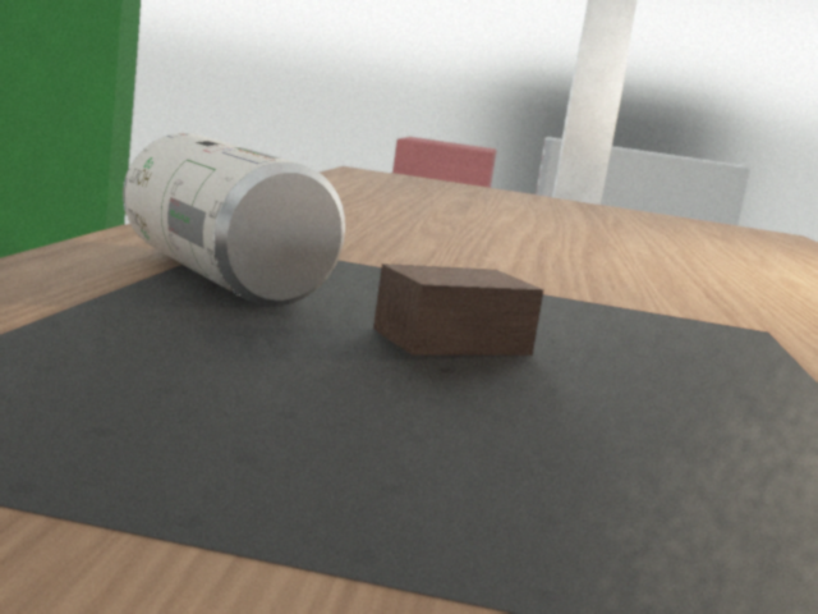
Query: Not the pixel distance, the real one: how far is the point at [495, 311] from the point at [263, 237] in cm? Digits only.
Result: 10.7
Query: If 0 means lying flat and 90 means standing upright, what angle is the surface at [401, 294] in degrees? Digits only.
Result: 90
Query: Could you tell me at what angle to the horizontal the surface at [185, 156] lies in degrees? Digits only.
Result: 40
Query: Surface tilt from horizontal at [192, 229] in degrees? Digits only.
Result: 85
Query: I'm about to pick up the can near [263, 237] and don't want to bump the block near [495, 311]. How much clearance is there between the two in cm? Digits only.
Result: 3.6
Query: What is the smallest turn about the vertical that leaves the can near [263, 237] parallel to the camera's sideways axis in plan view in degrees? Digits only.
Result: 54
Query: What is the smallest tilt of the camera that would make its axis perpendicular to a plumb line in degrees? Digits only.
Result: 12
